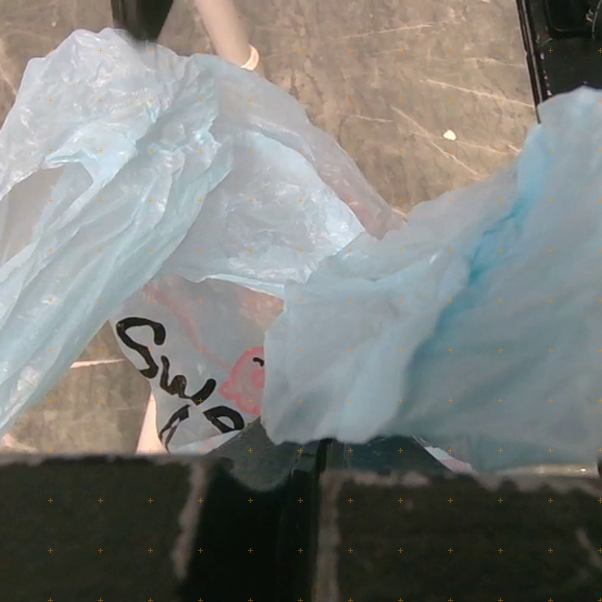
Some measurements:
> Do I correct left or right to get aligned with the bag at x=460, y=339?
right
